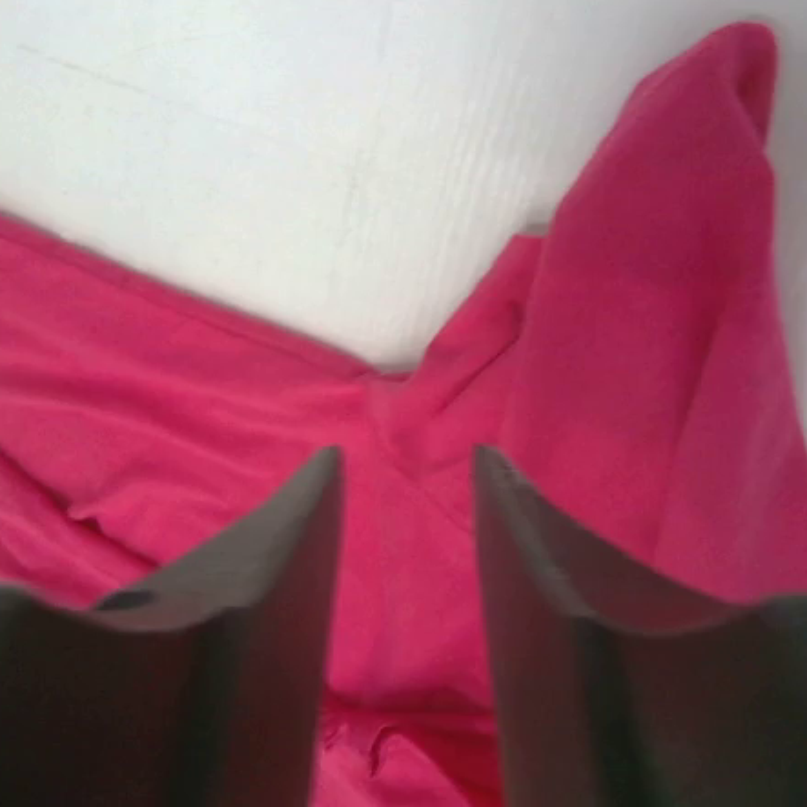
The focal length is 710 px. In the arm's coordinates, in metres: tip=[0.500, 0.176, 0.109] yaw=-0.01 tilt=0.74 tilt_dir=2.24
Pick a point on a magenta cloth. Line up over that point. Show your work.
Magenta cloth: at (84, 416)
Where the gripper would land: (523, 373)
Gap right in the image ≈ -0.251 m
Gap up in the image ≈ -0.074 m
Image right, in the arm's axes = (cos(yaw), sin(yaw)) = (cos(-0.01), sin(-0.01)) = (1.000, -0.010)
Image up, in the arm's axes = (-sin(yaw), cos(yaw)) = (0.010, 1.000)
Move = gap right × image right + gap up × image up = -0.251 × (1.000, -0.010) + (-0.074) × (0.010, 1.000) = (-0.252, -0.071) m
New position = tip + move = (0.500, 0.176) + (-0.252, -0.071) = (0.248, 0.105) m
Distance to move = √((-0.252)² + (-0.071)²) = 0.262 m
Lined up before moving (within 0.02 m)? 0.262 ≥ 0.02, so no
